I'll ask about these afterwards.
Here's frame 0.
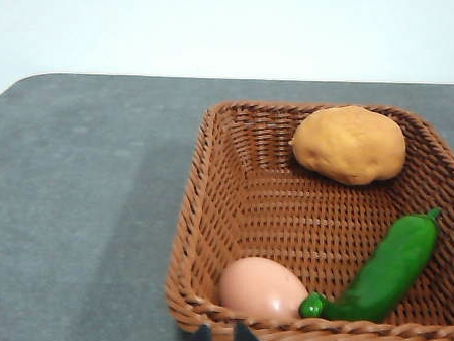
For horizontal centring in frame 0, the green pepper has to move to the left.
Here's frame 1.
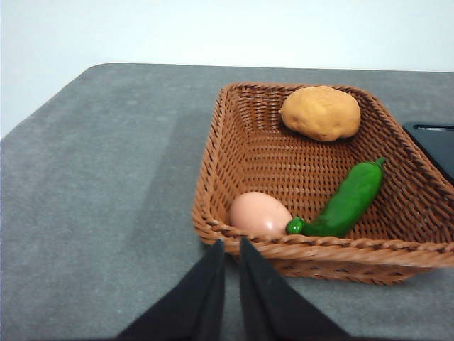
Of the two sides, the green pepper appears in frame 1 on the right.
